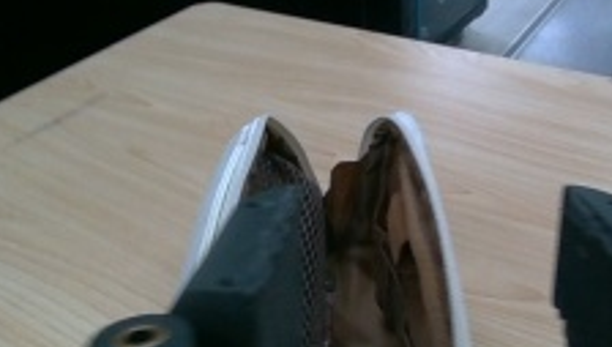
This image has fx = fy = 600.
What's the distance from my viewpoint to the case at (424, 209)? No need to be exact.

196 mm

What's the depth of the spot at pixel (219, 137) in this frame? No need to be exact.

448 mm

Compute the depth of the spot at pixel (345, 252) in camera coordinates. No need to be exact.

307 mm

